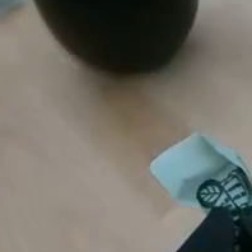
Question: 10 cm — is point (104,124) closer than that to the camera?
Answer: no

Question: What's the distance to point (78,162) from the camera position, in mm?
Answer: It's roughly 248 mm from the lens.

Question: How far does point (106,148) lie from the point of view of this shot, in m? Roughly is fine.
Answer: Approximately 0.25 m.

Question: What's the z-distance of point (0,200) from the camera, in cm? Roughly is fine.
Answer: About 25 cm from the camera.

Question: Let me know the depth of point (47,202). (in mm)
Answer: Roughly 234 mm from the viewpoint.

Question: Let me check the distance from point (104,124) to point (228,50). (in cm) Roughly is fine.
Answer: Around 10 cm.

